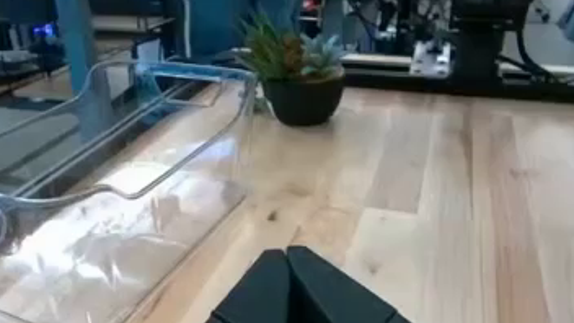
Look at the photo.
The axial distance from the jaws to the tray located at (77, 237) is twenty-eight centimetres.
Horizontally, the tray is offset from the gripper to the left.
